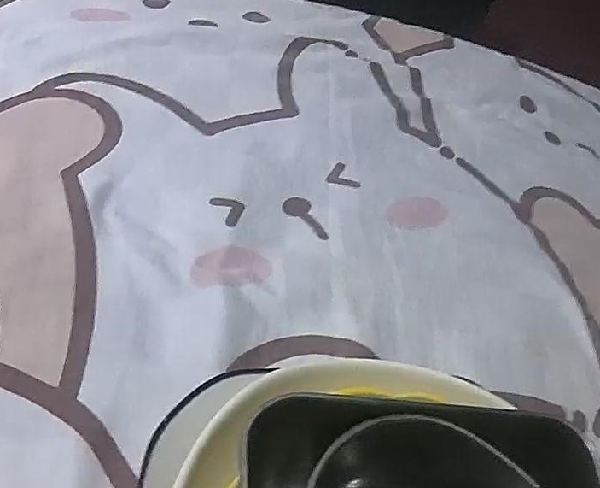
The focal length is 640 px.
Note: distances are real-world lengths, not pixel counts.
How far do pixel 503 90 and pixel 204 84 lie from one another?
0.29 m

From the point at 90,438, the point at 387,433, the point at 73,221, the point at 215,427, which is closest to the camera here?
the point at 387,433

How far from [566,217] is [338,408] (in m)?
0.36

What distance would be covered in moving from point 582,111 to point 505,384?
1.301 feet

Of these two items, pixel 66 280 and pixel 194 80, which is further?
pixel 194 80

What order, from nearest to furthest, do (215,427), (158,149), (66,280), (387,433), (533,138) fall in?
(387,433) < (215,427) < (66,280) < (158,149) < (533,138)

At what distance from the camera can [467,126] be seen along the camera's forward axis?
1.709 ft

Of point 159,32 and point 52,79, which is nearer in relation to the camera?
point 52,79

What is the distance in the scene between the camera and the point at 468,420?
19.8cm

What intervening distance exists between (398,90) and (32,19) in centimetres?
30.8

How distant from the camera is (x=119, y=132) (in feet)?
1.32

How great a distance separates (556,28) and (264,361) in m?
2.00

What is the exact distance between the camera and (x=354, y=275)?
0.37 metres

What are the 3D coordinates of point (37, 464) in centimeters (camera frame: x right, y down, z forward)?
(-11.4, 9.1, 24.7)

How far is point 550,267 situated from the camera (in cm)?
42.9

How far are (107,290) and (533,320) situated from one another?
0.26 m

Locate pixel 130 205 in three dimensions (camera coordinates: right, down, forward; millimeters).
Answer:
(-97, -25, 361)

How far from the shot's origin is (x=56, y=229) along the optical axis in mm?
337

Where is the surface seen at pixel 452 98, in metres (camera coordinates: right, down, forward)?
(0.133, -0.132, 0.543)

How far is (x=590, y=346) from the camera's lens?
38.9 centimetres

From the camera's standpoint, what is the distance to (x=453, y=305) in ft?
1.23

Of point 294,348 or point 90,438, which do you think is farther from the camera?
point 294,348

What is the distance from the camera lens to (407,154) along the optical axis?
1.527 feet
